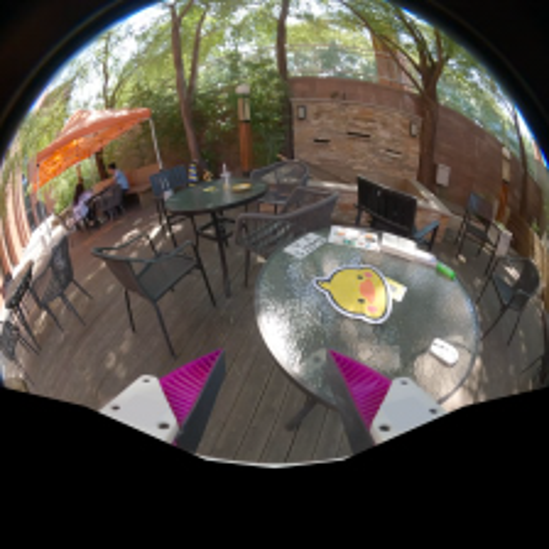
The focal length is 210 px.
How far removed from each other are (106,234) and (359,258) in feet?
13.37

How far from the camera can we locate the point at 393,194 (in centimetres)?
109.2

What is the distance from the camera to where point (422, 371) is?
1.232 feet

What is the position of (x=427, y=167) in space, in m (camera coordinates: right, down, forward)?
(2.999, -2.079, 2.977)

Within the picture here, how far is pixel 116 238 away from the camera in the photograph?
8.913ft

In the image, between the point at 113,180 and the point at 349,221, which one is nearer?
the point at 349,221

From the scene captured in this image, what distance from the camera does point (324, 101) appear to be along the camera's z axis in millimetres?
3050

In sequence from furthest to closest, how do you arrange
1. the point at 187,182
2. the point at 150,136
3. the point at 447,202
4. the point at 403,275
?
1. the point at 150,136
2. the point at 447,202
3. the point at 187,182
4. the point at 403,275

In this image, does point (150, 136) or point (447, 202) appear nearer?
point (447, 202)

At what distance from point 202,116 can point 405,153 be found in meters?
4.16

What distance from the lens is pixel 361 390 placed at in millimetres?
95

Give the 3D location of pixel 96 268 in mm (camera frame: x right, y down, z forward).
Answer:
(-2390, -73, 2114)

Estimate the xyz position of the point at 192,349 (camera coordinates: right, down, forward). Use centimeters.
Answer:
(-54.6, 49.9, 128.6)

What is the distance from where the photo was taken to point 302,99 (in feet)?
10.27

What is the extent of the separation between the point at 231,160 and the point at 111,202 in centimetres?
264.9

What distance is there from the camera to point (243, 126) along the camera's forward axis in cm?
298.9

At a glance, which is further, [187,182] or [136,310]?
[187,182]

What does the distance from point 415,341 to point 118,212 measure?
17.162ft

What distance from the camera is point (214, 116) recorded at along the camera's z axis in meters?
3.27

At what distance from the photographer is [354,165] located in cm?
371.1

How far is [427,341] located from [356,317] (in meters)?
0.22

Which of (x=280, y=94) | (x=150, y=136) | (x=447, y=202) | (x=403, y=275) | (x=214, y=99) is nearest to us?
(x=403, y=275)

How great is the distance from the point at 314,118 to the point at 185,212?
366.6cm
